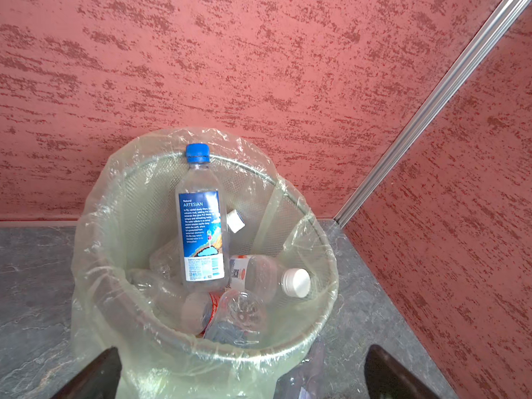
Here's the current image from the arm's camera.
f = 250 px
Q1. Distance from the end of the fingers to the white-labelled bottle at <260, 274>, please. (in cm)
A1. 23.8 cm

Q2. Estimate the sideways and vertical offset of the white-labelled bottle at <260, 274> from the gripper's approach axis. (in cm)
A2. right 2.8 cm, then down 12.2 cm

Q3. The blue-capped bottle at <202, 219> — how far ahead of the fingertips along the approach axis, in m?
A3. 0.212 m

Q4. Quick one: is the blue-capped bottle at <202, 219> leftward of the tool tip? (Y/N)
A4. Y

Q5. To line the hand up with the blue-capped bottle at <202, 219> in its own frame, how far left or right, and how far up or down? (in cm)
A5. left 4.6 cm, then down 5.0 cm

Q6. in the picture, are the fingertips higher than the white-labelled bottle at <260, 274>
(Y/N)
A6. N

